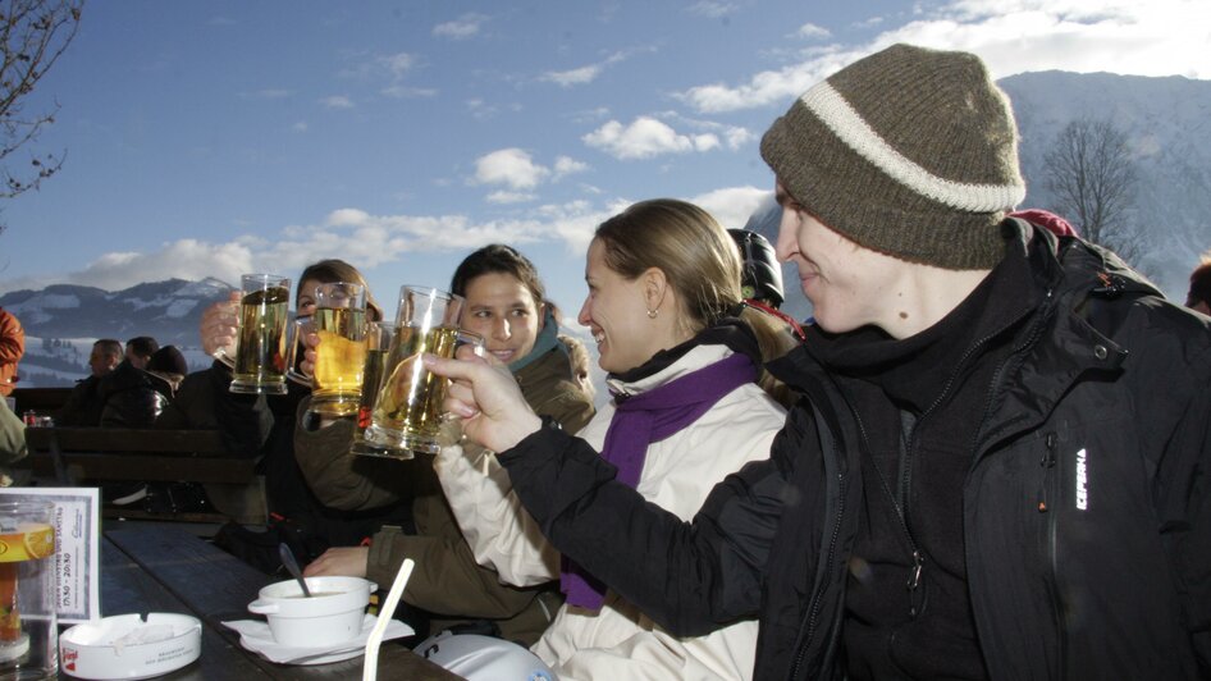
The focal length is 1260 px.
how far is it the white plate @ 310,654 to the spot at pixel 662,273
0.75 meters
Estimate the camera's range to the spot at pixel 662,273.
1.76 meters
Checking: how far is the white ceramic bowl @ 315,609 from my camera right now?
1.28 meters
